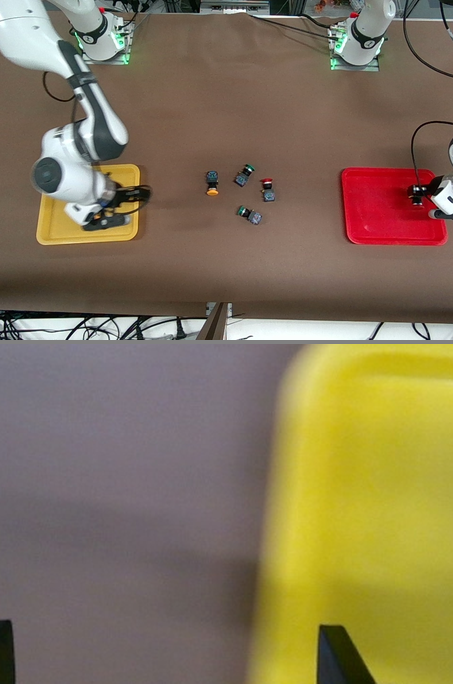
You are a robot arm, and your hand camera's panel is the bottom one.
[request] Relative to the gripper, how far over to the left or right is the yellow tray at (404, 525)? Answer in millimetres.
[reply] Looks like 108 mm right.
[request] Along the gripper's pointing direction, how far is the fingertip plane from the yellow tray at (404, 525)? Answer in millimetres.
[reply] It's 88 mm.
